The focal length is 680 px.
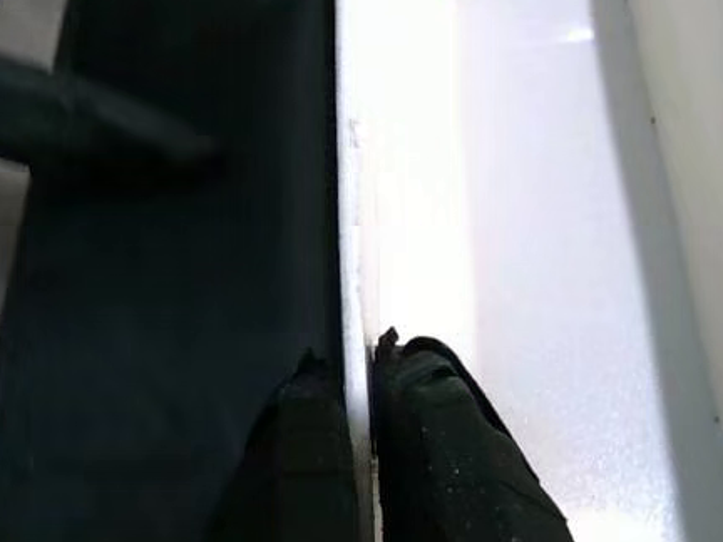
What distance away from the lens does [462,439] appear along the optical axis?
0.235ft

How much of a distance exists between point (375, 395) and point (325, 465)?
0.071 ft

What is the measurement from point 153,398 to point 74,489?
0.035 metres

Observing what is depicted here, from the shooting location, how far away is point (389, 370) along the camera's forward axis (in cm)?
9.1

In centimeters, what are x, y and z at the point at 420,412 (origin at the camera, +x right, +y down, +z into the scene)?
(0.7, 1.6, 7.6)

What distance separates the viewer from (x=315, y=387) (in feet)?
0.270

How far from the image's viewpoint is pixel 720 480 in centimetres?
14.6

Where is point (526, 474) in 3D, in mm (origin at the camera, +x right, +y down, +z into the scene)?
(17, 21, 70)

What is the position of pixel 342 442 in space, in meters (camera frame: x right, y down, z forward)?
(-0.002, 0.019, 0.073)

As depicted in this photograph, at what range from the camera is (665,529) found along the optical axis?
0.451 feet

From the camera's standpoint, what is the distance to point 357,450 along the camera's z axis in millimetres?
84

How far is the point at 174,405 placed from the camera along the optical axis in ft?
0.662

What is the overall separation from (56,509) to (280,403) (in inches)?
5.47

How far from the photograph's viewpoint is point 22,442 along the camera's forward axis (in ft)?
0.621

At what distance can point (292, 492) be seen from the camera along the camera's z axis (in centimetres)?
6.3
